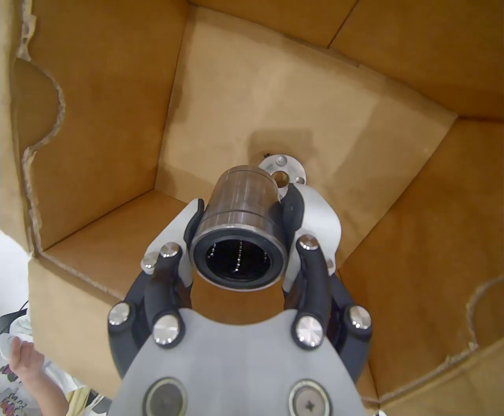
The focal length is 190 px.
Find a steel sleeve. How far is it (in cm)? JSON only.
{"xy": [240, 231], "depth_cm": 8.6}
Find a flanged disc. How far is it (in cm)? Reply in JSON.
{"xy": [282, 167], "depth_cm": 20.0}
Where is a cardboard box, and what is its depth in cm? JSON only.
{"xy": [99, 130], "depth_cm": 14.6}
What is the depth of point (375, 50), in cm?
12.6
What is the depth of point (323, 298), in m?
0.06
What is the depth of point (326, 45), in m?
0.16
